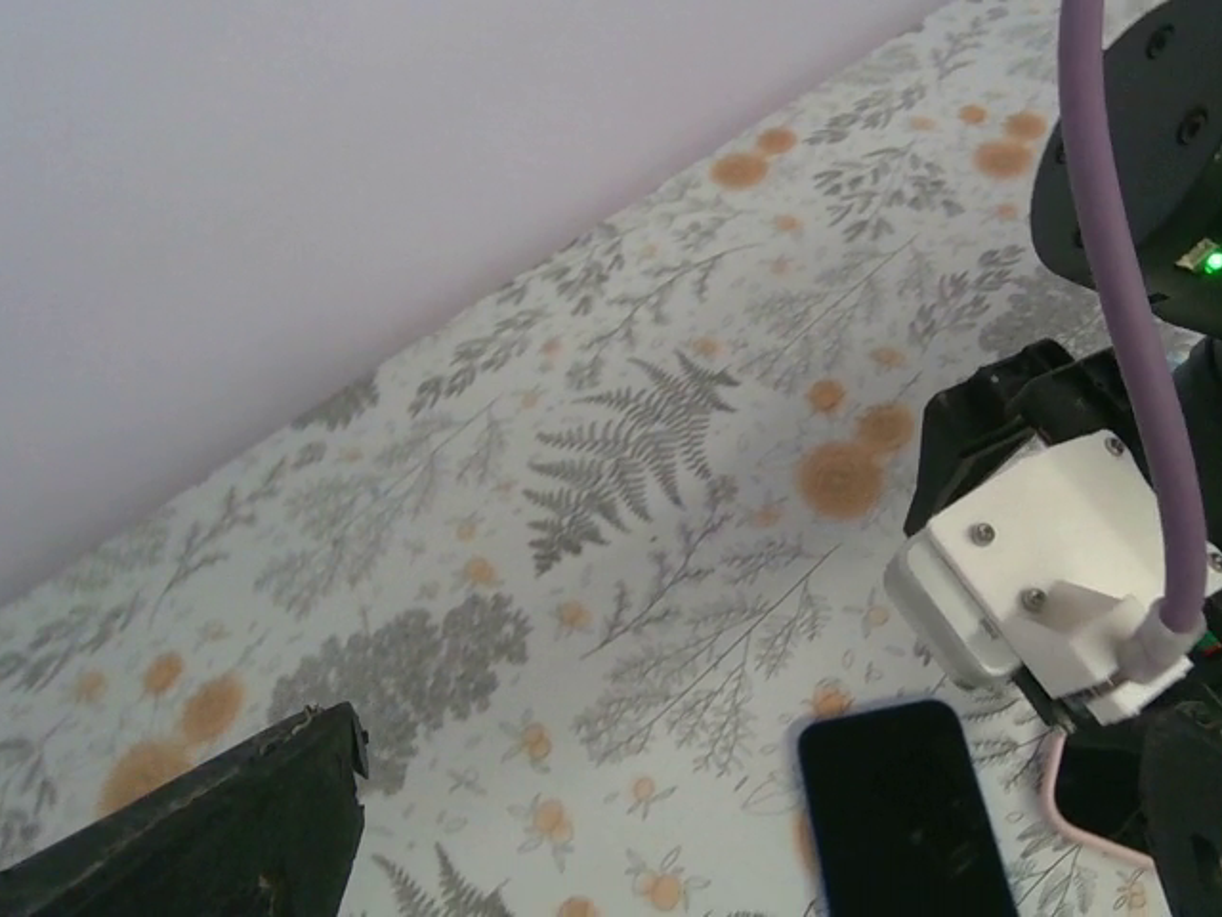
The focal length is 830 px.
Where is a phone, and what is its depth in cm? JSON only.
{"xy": [907, 854], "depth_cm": 32.5}
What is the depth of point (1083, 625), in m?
0.186
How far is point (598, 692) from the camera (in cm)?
38.4
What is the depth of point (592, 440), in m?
0.466
